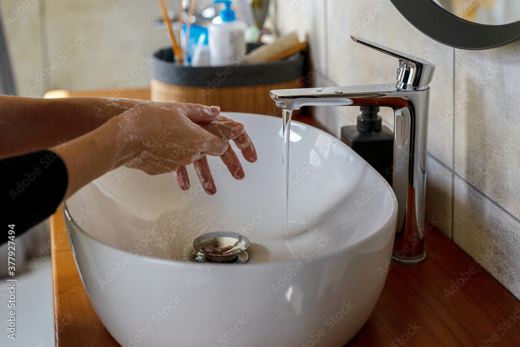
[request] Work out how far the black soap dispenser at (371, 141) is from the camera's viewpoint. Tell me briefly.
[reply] 94.1 cm from the camera.
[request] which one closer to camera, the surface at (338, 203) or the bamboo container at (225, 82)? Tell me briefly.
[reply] Going with the surface at (338, 203).
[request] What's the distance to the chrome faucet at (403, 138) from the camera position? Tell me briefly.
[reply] Around 83.1 cm.
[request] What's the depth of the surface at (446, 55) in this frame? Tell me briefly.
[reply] It's roughly 87.6 cm from the lens.
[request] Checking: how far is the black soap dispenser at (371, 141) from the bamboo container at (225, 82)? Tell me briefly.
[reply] Roughly 41.2 cm.
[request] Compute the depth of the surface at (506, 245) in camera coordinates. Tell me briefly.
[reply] Depth: 80.9 cm.
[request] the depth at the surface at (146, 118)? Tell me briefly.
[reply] Close to 77.0 cm.
